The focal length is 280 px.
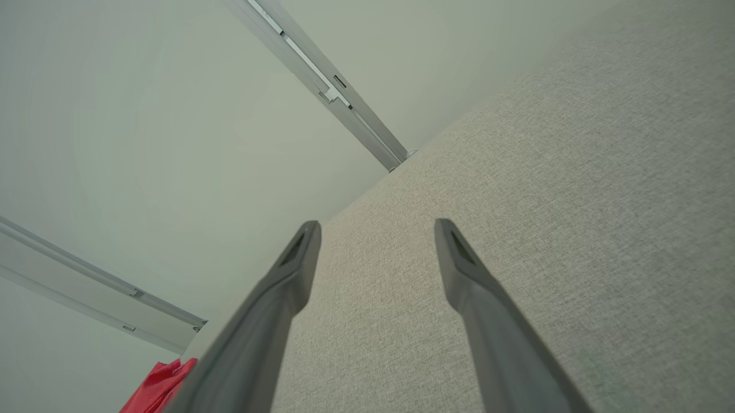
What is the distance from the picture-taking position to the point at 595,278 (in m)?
0.16

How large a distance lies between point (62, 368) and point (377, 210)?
3.666 ft

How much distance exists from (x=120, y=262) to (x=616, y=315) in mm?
1262

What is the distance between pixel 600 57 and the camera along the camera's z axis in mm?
283

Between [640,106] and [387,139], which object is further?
[387,139]

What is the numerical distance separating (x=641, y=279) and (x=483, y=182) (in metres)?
0.15

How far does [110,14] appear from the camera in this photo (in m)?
0.55

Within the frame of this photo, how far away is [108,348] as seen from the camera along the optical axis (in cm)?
86.4

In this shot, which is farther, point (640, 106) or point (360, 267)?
point (360, 267)

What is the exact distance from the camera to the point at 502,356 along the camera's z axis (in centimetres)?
6.2

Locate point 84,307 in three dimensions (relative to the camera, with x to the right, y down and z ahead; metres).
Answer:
(-0.914, 0.335, 0.881)

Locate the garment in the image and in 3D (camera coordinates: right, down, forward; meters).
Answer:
(158, 386), at (-0.331, 0.293, 0.437)

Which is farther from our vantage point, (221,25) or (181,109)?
(181,109)

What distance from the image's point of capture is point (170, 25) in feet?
1.87

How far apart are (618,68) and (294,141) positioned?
62.5 cm

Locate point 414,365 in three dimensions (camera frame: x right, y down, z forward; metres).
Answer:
(0.037, 0.119, 0.207)

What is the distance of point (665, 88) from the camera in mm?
208

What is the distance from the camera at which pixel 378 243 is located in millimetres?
331
